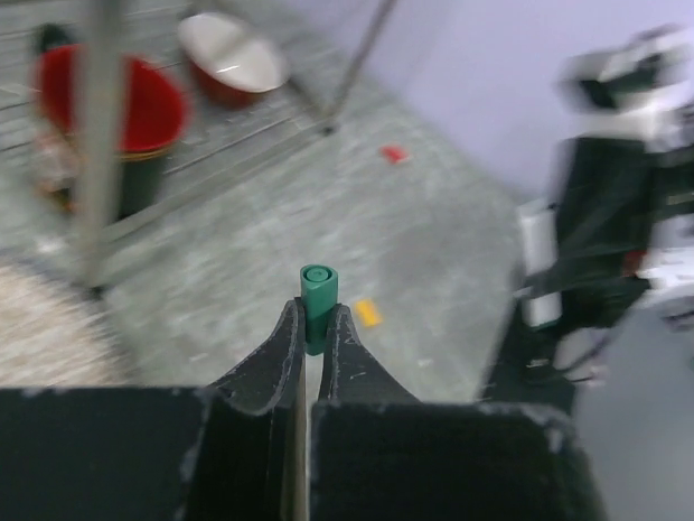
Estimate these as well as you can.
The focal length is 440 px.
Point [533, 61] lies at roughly 27.5 inches from the camera.
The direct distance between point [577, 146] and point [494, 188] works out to 17.9 inches.
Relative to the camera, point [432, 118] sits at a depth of 32.7 inches.
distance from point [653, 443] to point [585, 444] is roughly 5.4 inches
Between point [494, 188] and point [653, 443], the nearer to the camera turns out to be point [653, 443].
